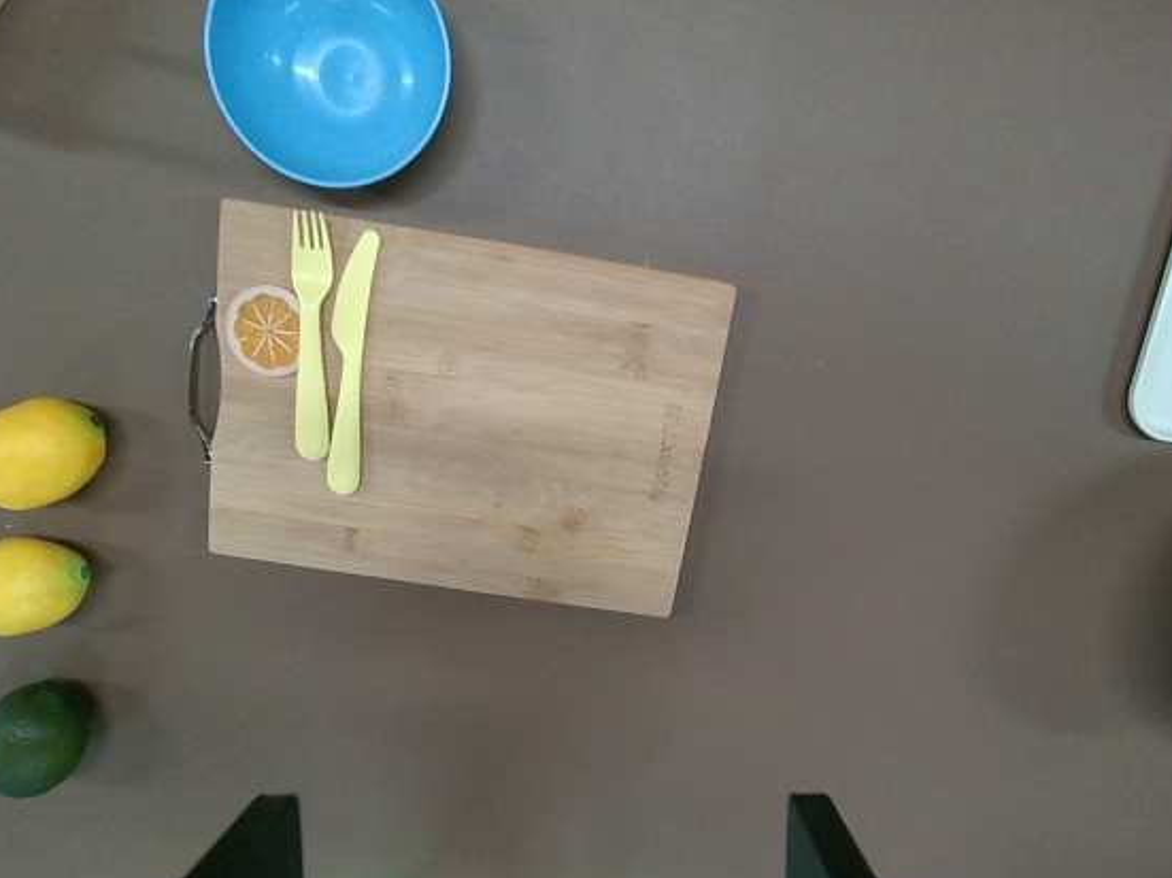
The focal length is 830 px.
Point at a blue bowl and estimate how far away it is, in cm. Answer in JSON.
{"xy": [328, 71], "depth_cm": 49.7}
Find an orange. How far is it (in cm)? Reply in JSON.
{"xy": [262, 311], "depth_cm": 53.0}
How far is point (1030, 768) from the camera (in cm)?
66.5
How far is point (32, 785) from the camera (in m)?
0.572
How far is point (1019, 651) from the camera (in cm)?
63.5
